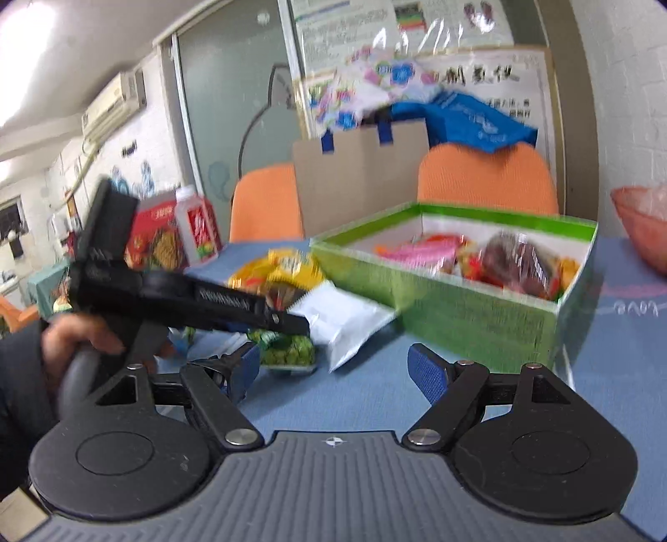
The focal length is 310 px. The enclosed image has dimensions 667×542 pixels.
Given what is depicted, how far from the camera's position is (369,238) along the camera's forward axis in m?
0.403

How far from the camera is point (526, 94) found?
723 mm

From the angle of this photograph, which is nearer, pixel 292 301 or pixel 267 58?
pixel 292 301

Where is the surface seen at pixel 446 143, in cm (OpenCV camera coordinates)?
(27.5, -32.7, 70.2)

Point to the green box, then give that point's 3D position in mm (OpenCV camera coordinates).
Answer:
[449,304], at (81, 23, 213)

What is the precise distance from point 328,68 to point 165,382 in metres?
1.158

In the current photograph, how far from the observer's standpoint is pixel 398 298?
25.9 cm

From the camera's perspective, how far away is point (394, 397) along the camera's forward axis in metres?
0.206

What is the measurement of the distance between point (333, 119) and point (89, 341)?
850mm

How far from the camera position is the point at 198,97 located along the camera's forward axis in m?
1.241

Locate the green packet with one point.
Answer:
[288, 352]

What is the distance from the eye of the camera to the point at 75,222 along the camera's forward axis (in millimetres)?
2381

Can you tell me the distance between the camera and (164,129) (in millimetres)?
1413

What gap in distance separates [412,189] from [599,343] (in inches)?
26.92

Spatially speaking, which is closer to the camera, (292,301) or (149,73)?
(292,301)

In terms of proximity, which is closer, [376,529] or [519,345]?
[376,529]

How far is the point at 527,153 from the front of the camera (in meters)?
0.588

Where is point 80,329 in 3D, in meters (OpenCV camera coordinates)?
(-0.156, 0.034, 0.138)

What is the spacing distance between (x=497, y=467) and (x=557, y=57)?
111.8 centimetres
